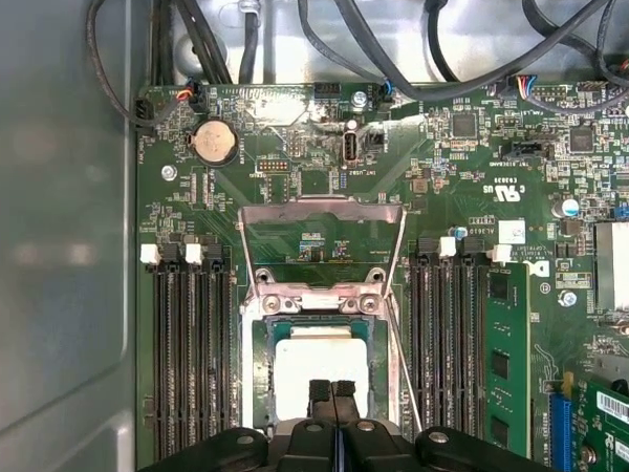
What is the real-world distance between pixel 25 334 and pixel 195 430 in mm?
100

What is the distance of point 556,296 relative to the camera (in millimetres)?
203

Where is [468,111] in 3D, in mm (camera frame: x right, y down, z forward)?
(76, -62, 207)

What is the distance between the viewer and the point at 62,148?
149mm

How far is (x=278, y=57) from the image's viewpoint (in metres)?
0.222

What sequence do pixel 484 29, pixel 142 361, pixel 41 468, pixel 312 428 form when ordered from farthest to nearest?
pixel 484 29, pixel 142 361, pixel 41 468, pixel 312 428

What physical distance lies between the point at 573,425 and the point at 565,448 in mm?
13

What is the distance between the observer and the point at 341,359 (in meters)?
0.194

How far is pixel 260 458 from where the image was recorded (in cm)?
10.1

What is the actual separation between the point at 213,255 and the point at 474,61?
169 mm

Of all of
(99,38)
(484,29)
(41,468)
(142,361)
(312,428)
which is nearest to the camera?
(312,428)

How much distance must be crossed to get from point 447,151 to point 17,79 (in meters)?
0.176

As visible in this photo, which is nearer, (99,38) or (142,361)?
(99,38)

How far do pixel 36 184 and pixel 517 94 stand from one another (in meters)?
0.211

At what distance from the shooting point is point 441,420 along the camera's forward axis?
0.200 m

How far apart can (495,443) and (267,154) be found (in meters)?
0.171

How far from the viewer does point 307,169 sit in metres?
0.205

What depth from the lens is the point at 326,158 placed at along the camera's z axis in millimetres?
206

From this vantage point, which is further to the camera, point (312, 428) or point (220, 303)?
point (220, 303)

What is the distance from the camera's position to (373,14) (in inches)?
8.74

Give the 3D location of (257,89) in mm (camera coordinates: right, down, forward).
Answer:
(-29, -73, 207)

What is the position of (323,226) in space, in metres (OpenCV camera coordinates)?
(0.004, -0.005, 0.204)

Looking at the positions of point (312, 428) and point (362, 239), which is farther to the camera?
point (362, 239)
